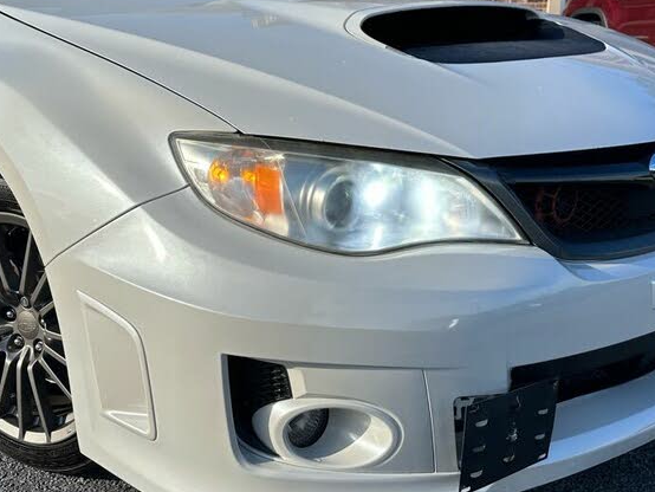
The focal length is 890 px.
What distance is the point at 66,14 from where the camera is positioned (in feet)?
6.69

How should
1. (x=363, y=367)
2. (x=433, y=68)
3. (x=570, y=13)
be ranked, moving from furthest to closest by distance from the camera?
1. (x=570, y=13)
2. (x=433, y=68)
3. (x=363, y=367)

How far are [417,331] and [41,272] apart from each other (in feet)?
2.89

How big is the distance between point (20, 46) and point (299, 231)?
0.87 m

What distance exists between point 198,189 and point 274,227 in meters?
0.15

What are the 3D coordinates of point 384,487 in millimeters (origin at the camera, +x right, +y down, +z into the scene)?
(99, 427, 1603)

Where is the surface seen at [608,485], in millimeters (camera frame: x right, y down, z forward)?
(665, 569, 2207)

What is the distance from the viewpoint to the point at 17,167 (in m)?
1.79

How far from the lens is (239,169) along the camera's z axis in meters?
1.57

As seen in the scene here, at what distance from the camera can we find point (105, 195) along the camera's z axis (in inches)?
63.5

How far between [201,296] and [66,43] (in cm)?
74

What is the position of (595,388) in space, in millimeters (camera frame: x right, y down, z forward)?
(535, 285, 1849)

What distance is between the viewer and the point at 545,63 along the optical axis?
2005 mm

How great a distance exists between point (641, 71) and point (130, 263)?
1325 millimetres

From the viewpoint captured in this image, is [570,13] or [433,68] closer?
[433,68]

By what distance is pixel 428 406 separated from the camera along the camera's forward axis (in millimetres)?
1556

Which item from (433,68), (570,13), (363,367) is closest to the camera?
(363,367)

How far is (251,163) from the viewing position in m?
1.57

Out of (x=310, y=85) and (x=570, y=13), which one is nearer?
(x=310, y=85)

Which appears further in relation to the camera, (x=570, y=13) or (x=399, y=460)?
(x=570, y=13)

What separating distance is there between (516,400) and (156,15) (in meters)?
1.20

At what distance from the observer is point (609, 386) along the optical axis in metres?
1.87

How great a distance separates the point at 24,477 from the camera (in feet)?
7.00
